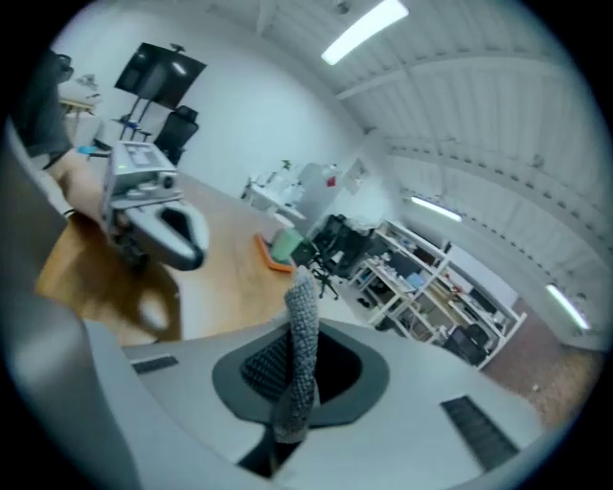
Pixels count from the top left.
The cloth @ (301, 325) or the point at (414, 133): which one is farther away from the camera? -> That's the point at (414, 133).
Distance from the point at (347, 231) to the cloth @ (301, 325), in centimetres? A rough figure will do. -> Around 186 centimetres, point to point.
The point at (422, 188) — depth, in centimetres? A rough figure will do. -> 263 centimetres from the camera.
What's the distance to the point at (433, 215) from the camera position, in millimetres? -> That's 3072 millimetres.
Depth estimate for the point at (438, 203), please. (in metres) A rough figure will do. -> The point at (438, 203) sits about 2.58 metres away.
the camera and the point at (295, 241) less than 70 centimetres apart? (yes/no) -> yes
